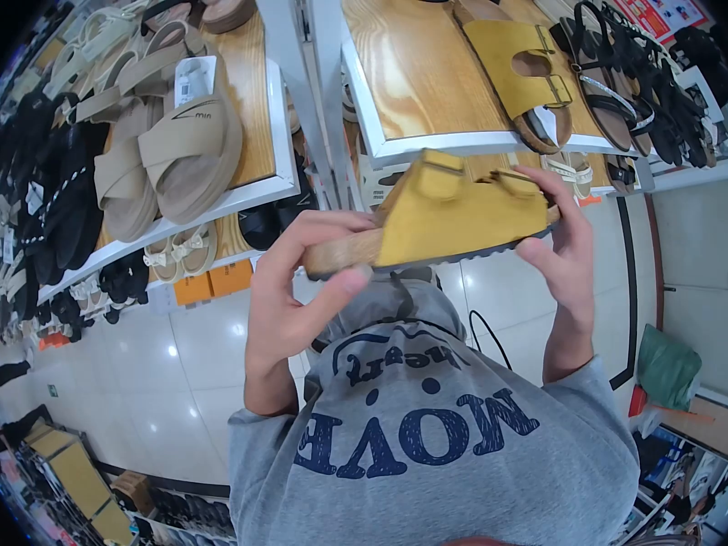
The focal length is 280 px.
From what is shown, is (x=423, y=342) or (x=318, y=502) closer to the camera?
(x=318, y=502)

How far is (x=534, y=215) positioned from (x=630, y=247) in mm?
2459

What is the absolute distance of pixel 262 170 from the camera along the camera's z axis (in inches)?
9.02

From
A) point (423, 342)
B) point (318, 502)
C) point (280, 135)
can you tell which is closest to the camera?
point (318, 502)

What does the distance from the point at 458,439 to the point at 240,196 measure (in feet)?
0.974

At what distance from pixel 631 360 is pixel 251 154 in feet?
9.367

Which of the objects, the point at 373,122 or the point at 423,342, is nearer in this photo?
the point at 373,122

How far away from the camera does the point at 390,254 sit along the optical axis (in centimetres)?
19.1

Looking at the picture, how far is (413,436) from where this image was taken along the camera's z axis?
0.221 m

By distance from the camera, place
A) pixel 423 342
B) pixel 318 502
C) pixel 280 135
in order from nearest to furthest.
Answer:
pixel 318 502, pixel 280 135, pixel 423 342

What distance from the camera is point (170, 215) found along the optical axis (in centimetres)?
19.4

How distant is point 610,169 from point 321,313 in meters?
1.063

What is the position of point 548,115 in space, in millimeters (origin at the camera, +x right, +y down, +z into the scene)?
(192, -170, 213)

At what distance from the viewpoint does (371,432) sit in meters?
0.248

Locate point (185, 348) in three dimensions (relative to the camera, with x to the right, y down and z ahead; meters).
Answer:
(-1.086, 0.442, 1.395)

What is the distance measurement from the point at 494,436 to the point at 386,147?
28.1 centimetres

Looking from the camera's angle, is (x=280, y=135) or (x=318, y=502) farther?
(x=280, y=135)

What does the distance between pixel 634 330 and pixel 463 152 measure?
2629mm

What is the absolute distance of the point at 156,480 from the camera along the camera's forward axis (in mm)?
1376

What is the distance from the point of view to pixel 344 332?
0.491 metres

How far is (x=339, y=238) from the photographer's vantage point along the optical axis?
0.194 metres

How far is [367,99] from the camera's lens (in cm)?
23.2

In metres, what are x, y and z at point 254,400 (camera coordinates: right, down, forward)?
(-0.141, 0.161, 0.311)
